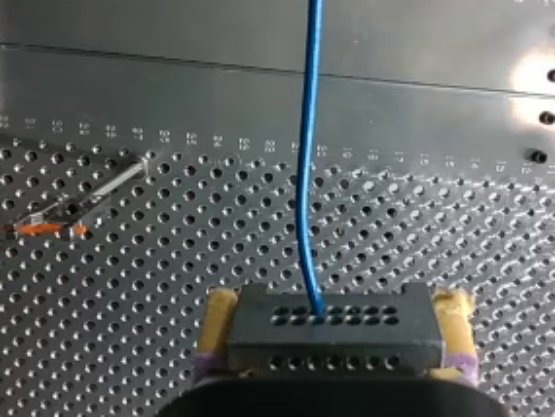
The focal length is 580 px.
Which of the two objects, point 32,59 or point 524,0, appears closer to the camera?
point 524,0

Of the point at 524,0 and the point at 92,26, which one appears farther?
the point at 92,26

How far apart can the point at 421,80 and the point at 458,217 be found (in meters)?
0.111

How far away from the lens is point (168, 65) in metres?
0.441

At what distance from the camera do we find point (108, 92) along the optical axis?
1.476ft

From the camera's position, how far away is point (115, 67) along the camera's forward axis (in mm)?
444

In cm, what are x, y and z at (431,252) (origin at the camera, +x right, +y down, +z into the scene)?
(12.5, 3.6, 46.6)

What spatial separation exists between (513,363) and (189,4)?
0.388 m

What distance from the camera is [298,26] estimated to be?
0.425m

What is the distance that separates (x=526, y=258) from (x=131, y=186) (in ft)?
1.052

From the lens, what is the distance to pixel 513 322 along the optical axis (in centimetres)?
47.8

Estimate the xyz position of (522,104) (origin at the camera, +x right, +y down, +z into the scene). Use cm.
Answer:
(18.4, -7.8, 42.8)

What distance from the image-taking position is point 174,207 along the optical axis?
1.549 feet

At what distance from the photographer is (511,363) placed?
489mm

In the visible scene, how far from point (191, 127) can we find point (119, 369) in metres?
0.222

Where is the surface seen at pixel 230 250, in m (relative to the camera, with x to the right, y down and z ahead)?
(-0.038, 0.034, 0.478)

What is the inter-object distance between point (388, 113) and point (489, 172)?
92mm

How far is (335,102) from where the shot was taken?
1.439 ft

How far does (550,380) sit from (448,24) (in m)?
0.314

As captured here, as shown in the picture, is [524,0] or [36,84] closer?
[524,0]

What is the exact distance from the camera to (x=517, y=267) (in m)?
0.465
